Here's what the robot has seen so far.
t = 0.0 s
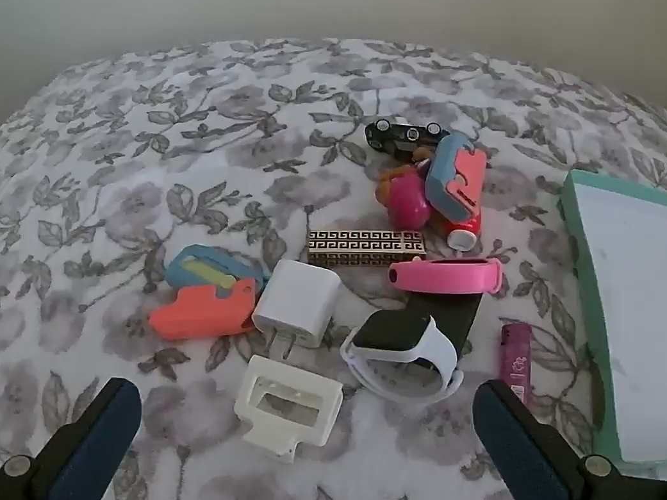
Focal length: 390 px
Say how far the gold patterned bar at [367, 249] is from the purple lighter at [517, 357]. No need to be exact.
0.12 m

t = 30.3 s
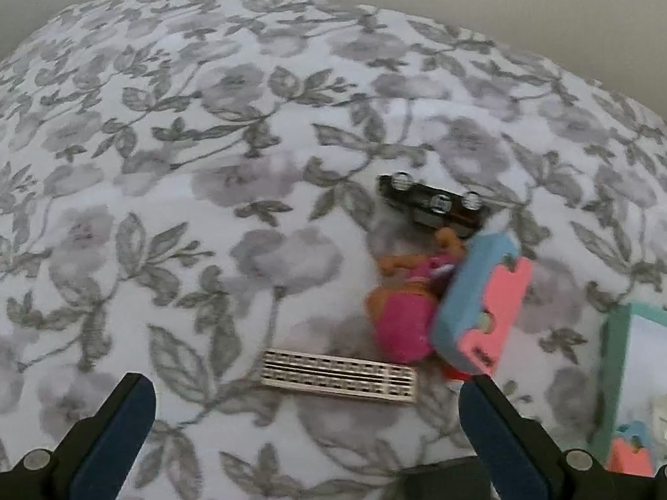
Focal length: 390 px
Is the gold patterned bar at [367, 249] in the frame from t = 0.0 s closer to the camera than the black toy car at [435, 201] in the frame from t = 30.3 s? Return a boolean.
false

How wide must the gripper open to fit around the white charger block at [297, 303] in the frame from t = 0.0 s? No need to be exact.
0.04 m

